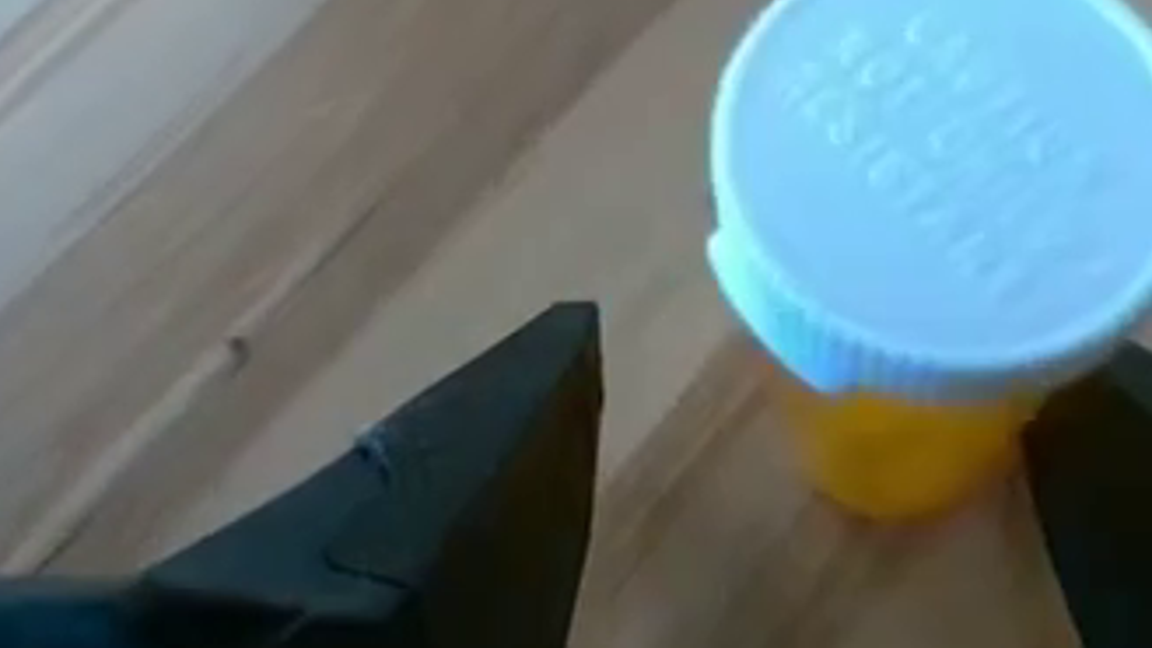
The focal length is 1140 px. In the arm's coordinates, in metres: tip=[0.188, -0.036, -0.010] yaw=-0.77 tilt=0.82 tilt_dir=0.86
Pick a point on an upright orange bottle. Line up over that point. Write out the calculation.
Upright orange bottle: pixel (929, 313)
Spot straight below the gripper: (829, 361)
Error right in the picture ~ 0.005 m
Error up in the picture ~ -0.014 m (as if seen from straight overhead; perspective puts the point's pixel above the landing spot)
Picture right, in the arm's axes = (cos(yaw), sin(yaw)) = (cos(-0.77), sin(-0.77)) = (0.718, -0.696)
Picture up, in the arm's axes = (-sin(yaw), cos(yaw)) = (0.696, 0.718)
Move = error right * picture right + error up * picture up = 0.005 * (0.718, -0.696) + (-0.014) * (0.696, 0.718) = (-0.006, -0.014) m
Goal = tip + move = (0.188, -0.036) + (-0.006, -0.014) = (0.182, -0.050) m
Length of the move = sqrt((-0.006)**2 + (-0.014)**2) = 0.015 m
Lined up to begin with (within 0.02 m)? 0.015 < 0.02, so yes
